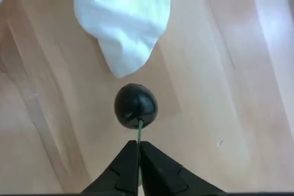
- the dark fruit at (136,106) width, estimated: 2.5 centimeters
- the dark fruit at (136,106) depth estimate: 11.6 centimeters
